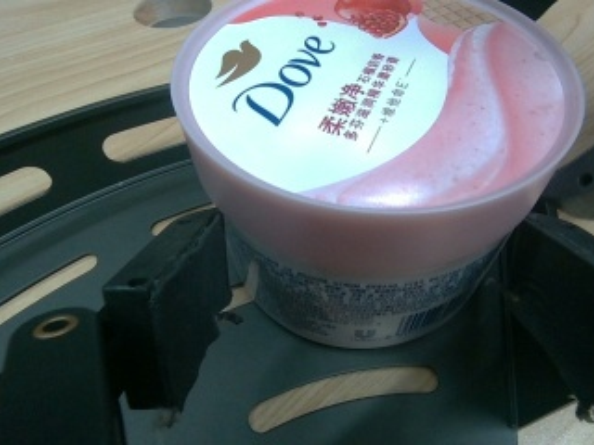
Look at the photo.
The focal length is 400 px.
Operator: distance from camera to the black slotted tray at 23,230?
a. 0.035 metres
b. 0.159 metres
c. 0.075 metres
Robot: b.
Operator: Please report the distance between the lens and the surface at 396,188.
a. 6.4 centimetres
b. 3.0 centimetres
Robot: a.
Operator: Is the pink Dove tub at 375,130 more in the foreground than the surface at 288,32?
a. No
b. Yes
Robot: b.
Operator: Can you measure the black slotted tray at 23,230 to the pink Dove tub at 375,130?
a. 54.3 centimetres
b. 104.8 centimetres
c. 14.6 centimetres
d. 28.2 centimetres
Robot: c.
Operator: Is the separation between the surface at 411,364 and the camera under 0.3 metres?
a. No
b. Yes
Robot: b.
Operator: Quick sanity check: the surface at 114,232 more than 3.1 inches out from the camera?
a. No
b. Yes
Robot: b.
